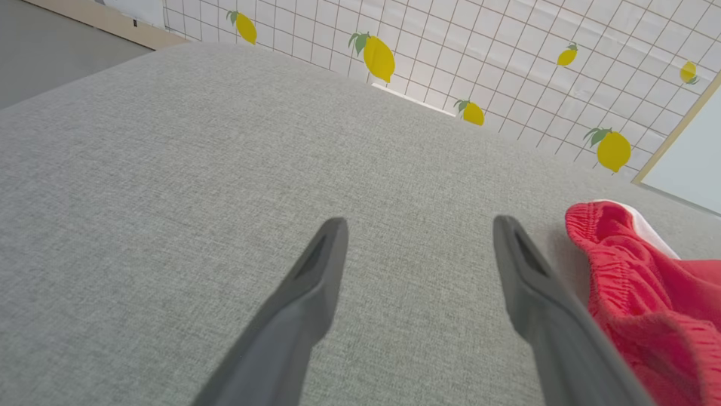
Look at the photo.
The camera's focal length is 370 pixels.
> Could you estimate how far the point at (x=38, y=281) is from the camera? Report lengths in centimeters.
~16.8 centimeters
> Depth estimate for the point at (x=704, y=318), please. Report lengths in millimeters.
~169 millimeters
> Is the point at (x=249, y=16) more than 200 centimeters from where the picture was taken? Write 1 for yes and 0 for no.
0
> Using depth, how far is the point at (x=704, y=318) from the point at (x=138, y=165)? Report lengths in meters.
~0.327 meters
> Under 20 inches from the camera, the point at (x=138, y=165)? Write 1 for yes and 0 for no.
1
